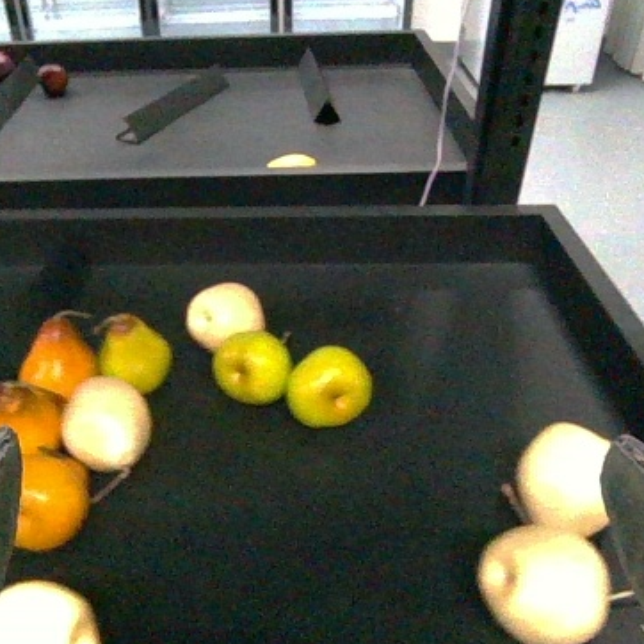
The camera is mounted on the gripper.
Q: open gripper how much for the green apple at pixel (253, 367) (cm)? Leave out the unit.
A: 8
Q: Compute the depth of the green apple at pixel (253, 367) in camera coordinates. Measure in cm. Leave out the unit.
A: 67
